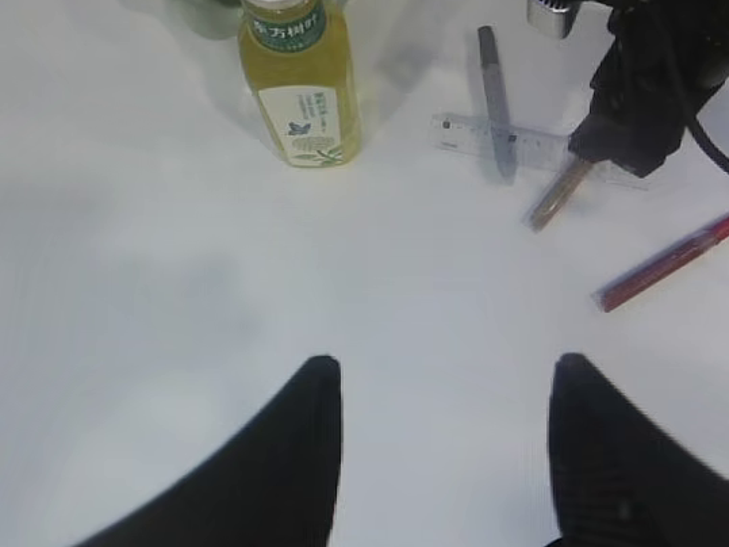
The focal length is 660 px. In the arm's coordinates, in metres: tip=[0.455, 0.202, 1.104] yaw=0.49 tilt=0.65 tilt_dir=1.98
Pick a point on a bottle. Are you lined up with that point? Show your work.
Bottle: at (299, 58)
Spot straight below the gripper: (408, 414)
Offset right in the picture ≈ -0.065 m
Offset up in the picture ≈ 0.183 m
Picture right, in the arm's axes = (cos(yaw), sin(yaw)) = (cos(0.49), sin(0.49)) = (0.882, 0.471)
Picture up, in the arm's axes = (-sin(yaw), cos(yaw)) = (-0.471, 0.882)
Move = offset right · picture right + offset up · picture up = -0.065 · (0.882, 0.471) + 0.183 · (-0.471, 0.882) = (-0.144, 0.131) m
New position = tip + move = (0.455, 0.202) + (-0.144, 0.131) = (0.311, 0.333) m
Length of the move = √((-0.144)² + 0.131²) = 0.195 m
Lined up (within 0.02 m)? 0.195 ≥ 0.02, so no
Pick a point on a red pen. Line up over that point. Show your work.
Red pen: at (675, 263)
Spot straight below the gripper: (408, 414)
Offset right in the picture ≈ 0.188 m
Offset up in the picture ≈ 0.106 m
Picture right, in the arm's axes = (cos(yaw), sin(yaw)) = (cos(0.49), sin(0.49)) = (0.882, 0.471)
Picture up, in the arm's axes = (-sin(yaw), cos(yaw)) = (-0.471, 0.882)
Move = offset right · picture right + offset up · picture up = 0.188 · (0.882, 0.471) + 0.106 · (-0.471, 0.882) = (0.116, 0.182) m
New position = tip + move = (0.455, 0.202) + (0.116, 0.182) = (0.571, 0.384) m
Length of the move = √(0.116² + 0.182²) = 0.216 m
Lined up to begin with (within 0.02 m)? 0.216 ≥ 0.02, so no
